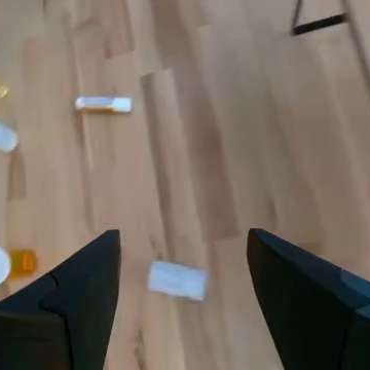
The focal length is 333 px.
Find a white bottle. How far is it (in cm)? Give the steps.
Location: (176, 278)
Opposite edges: (149, 274), (205, 286)
Apparent size = √((205 − 149)² + (286 − 274)²) = 57 px
Physical size ≈ 6.3 cm
Depth = focal length × physical size ÷ apparent size = 333 × 6.3 ÷ 57 = 36.8 cm
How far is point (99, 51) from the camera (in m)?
0.47
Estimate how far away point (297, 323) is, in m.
0.08
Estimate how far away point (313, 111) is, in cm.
38.7
